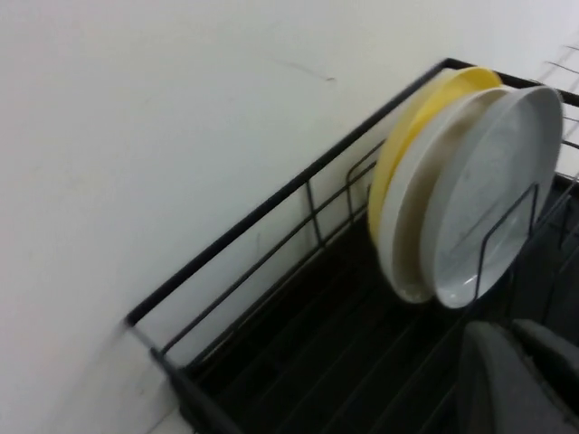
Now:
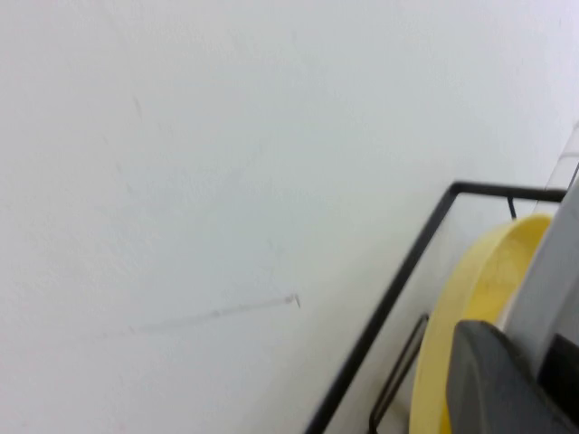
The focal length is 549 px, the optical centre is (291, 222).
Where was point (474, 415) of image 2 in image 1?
on the gripper
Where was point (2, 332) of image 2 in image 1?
[189, 36]
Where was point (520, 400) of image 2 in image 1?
on the gripper
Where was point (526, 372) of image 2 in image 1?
on the gripper
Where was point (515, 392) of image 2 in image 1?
on the gripper
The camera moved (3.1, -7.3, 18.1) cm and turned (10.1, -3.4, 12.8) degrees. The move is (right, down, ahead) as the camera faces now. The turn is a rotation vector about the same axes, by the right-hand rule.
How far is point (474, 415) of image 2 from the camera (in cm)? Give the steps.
Same point in image 1: it moves with the camera, so can't triangulate
Depth by eye ≈ 9.3 cm
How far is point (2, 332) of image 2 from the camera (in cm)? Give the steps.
Same point in image 1: (189, 36)
Lens distortion: small
With the camera's turn undone = (189, 36) rotated by (-10.1, 3.4, -12.8) degrees = (199, 161)
Shift in x = 199 − 2 = 197 px
Pixels from centre = 199 − 291 = -92 px
Depth = (focal length × move right − pixels from centre × move ahead) / shift = (549 × 3.1 − (-92) × 18.1) / 197 = (1701.9 − (-1665.2)) / 197 = 3367.1 / 197 = 17.1 cm
